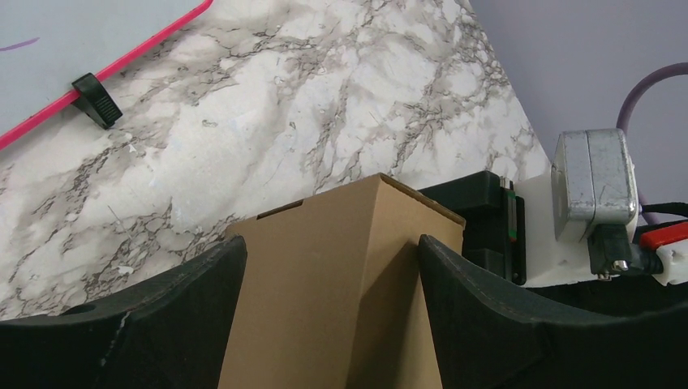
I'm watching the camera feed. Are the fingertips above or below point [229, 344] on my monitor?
above
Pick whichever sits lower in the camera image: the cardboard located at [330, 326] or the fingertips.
the cardboard located at [330, 326]
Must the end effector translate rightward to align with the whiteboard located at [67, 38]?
no
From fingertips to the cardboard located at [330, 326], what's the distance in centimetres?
3.3
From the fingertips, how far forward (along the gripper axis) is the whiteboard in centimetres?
11.7
